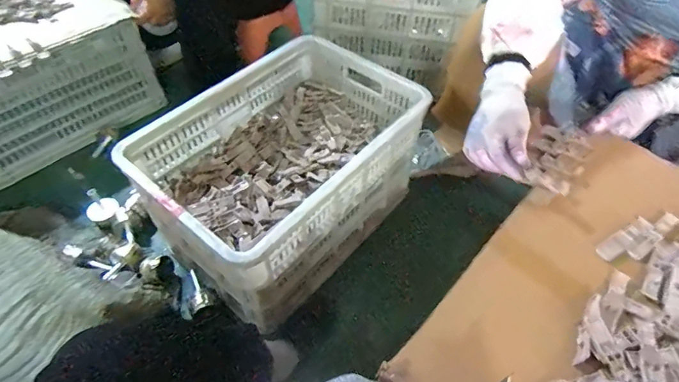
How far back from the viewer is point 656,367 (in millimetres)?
485

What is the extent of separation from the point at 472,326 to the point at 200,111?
0.659 metres

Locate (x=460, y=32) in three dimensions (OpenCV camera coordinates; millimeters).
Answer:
(340, -448, 1184)

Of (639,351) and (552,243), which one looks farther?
(552,243)

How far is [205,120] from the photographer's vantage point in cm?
86.9

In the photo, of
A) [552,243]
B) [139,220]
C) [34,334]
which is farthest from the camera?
[139,220]

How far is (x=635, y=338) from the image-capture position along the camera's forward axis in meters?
0.505

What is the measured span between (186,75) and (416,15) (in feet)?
2.468

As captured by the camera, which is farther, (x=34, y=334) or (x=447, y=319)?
(x=34, y=334)

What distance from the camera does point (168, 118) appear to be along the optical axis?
2.758ft

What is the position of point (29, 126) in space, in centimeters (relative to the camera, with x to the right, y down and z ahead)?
(-83.3, -17.4, 112.6)

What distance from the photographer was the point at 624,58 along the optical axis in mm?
788

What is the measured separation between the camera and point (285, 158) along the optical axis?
3.395 feet

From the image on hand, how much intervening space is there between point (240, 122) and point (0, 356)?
59.9 centimetres

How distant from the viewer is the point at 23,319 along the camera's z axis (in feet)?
2.413

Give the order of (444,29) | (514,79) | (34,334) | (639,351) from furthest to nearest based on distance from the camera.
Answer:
(444,29) > (34,334) > (514,79) > (639,351)

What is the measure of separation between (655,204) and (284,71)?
783 millimetres

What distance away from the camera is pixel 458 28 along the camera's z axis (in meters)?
1.179

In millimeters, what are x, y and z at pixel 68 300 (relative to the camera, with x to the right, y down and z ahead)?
(-491, 199, 762)

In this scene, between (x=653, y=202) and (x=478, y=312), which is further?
(x=653, y=202)

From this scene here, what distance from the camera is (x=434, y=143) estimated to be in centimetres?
109.5

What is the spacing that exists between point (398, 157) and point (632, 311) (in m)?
0.529

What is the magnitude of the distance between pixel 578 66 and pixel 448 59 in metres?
0.459
